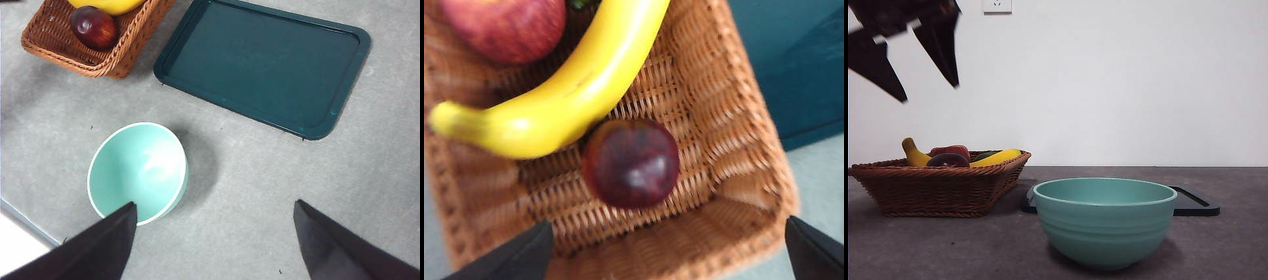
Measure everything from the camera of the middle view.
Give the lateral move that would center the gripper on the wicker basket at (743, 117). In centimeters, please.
right 4.7 cm

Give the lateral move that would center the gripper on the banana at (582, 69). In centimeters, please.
left 5.7 cm

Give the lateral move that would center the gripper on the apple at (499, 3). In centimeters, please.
left 9.6 cm

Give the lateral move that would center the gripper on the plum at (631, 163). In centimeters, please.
left 2.3 cm

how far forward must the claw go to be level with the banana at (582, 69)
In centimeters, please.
roughly 12.4 cm

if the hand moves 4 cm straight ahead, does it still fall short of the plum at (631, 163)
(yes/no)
yes

